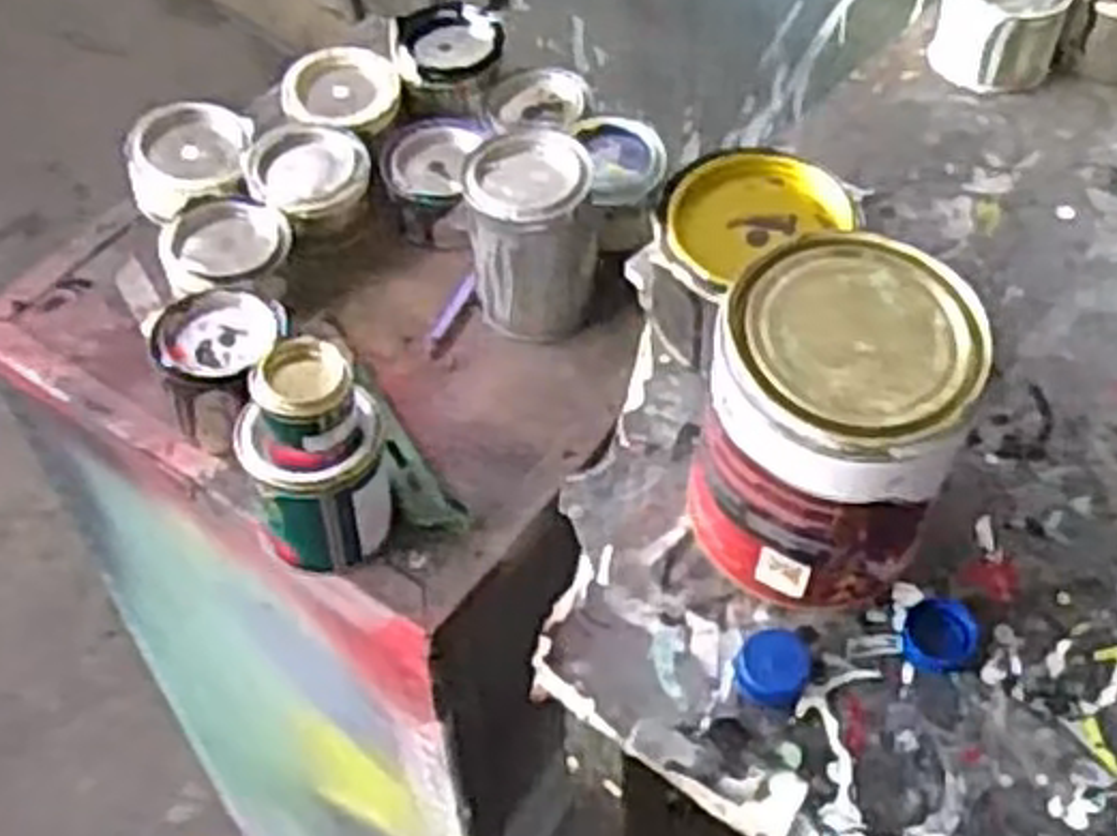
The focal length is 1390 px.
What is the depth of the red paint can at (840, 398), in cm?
59.7
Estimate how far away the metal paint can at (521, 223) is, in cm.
81.4
